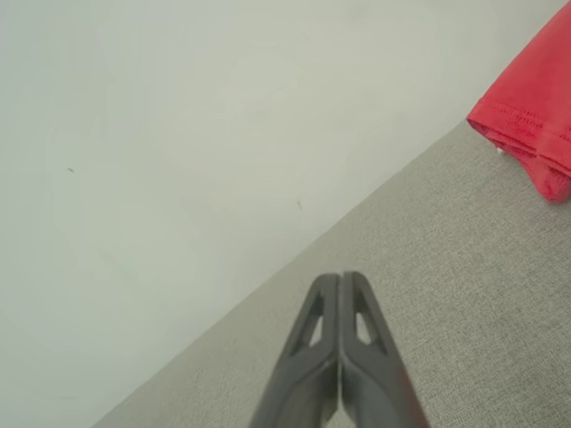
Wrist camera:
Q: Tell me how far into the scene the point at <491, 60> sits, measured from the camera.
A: 55.7 centimeters.
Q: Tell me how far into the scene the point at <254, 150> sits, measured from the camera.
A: 62.9 centimeters.
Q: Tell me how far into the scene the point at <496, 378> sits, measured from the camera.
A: 19.5 centimeters.
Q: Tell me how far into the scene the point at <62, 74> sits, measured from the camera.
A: 61.5 centimeters.
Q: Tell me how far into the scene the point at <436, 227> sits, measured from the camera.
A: 32.0 centimeters.
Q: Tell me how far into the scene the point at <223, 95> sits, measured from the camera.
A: 60.5 centimeters.
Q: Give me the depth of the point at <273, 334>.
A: 38.5 centimeters.
